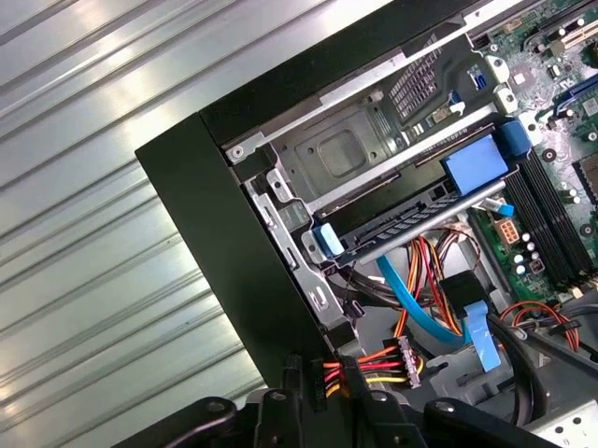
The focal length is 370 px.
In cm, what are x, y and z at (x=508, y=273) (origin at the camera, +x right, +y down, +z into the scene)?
(18.7, 3.9, 32.7)

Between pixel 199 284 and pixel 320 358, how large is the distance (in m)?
0.204

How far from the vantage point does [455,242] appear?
321mm

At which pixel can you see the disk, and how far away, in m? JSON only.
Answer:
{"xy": [410, 217], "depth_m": 0.193}

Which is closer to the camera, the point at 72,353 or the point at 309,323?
the point at 309,323

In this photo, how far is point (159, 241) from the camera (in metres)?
0.348

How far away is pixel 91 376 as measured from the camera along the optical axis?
1.158 feet

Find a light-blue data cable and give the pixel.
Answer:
(408,301)

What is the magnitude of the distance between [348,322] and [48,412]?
0.347m

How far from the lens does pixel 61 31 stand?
335 mm

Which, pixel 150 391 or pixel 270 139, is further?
pixel 150 391

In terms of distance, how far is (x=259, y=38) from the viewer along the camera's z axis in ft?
1.106

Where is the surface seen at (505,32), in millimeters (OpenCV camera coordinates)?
(177, -169, 313)

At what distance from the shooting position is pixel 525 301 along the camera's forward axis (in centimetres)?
31.2

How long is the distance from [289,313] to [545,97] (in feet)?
0.996

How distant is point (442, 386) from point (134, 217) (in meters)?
0.306

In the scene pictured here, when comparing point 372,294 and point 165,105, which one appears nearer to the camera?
point 372,294

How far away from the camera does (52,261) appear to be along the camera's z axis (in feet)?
1.146

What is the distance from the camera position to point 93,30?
1.102ft
